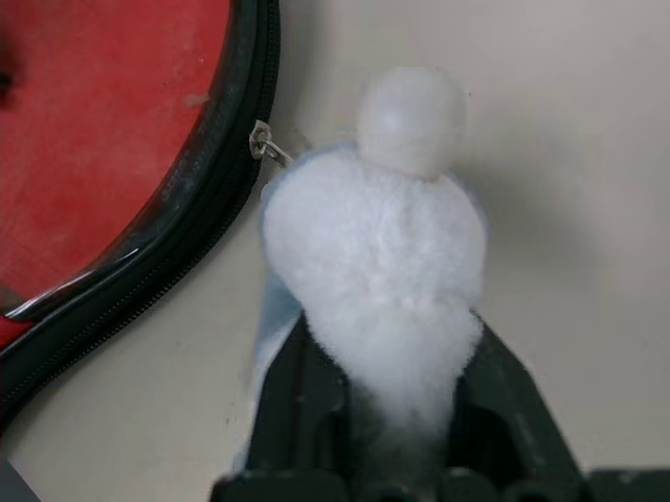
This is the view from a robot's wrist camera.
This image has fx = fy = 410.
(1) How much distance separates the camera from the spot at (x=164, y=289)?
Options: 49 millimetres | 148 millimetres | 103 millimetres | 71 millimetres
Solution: 148 millimetres
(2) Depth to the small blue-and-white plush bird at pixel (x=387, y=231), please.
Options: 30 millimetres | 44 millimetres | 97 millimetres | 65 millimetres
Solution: 65 millimetres
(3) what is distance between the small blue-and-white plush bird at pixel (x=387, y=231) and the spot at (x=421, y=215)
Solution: 6 millimetres.
